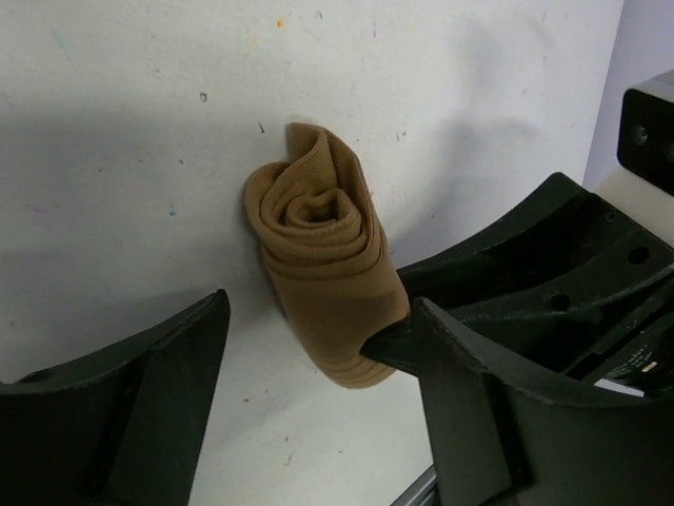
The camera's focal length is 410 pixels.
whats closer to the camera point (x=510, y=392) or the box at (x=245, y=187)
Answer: I can't see the box here.
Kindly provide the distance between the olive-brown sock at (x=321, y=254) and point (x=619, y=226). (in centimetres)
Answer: 13.2 cm.
